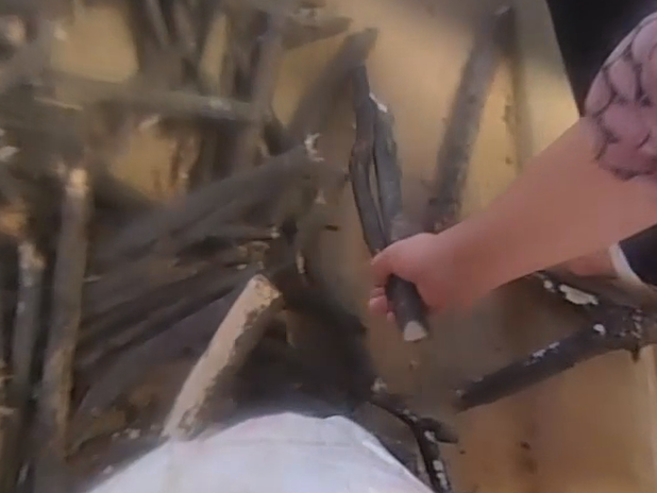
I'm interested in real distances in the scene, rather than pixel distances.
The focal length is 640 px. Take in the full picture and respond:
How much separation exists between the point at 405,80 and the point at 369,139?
0.186 meters

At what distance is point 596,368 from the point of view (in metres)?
0.729

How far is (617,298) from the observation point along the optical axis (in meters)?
0.719

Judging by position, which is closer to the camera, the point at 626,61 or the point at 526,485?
the point at 626,61

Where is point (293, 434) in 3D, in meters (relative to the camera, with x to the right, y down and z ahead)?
(-0.018, 0.100, 0.342)

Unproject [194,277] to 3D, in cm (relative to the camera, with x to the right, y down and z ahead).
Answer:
(-14.4, 3.4, 68.6)

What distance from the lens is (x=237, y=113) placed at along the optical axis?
0.734 m

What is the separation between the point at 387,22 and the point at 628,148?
60.7 cm

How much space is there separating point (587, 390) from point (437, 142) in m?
0.359

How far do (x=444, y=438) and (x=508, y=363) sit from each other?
0.384ft

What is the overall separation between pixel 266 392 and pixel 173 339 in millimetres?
110

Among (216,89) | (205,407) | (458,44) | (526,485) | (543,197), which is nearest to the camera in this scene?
(543,197)

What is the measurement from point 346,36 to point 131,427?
55.4 cm

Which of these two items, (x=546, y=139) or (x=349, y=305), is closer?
(x=349, y=305)

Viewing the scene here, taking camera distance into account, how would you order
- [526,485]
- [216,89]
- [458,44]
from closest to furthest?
[526,485] < [216,89] < [458,44]

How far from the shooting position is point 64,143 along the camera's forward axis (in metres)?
0.756

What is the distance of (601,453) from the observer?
706 millimetres

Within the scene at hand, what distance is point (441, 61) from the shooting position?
0.881 m

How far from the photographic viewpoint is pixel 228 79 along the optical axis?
799mm

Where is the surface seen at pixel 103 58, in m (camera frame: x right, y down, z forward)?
(-0.301, -0.251, 0.857)

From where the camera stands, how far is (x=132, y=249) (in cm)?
68.4

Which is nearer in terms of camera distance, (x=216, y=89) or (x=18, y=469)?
(x=18, y=469)

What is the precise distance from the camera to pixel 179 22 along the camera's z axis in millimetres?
805
